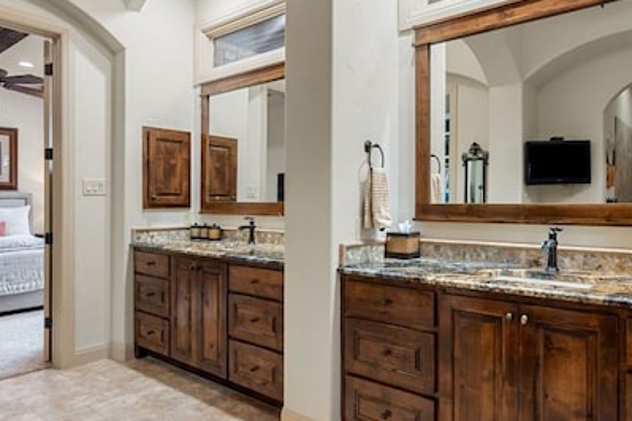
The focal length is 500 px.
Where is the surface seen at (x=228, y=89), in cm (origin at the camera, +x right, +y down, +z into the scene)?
(-68, -96, 396)

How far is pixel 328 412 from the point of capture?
2396 mm

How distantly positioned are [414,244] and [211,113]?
2268 millimetres

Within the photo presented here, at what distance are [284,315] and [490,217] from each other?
1.19m

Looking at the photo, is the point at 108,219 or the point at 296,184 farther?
the point at 108,219

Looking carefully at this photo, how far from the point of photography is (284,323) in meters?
2.67

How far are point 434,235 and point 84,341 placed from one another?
105 inches

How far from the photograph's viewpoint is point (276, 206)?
3.61 metres

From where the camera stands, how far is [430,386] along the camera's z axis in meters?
2.08

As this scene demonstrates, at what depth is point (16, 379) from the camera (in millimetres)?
3442

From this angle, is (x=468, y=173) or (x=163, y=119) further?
(x=163, y=119)

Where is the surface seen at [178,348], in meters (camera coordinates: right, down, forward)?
(-0.93, 0.94, 3.44)

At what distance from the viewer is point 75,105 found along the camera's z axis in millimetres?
3625

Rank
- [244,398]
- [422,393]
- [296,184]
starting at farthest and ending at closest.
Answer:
[244,398]
[296,184]
[422,393]

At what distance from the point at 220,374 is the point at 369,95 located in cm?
190

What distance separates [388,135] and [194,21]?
93.0 inches

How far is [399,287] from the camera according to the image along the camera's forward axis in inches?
85.7

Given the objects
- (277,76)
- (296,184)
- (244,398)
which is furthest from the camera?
(277,76)

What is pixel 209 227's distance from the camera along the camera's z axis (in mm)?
3927

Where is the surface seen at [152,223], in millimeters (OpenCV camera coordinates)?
(-1266, 103, 3952)

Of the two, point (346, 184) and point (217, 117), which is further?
point (217, 117)

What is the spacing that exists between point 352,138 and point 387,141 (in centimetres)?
32

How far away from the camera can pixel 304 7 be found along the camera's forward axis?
249 cm
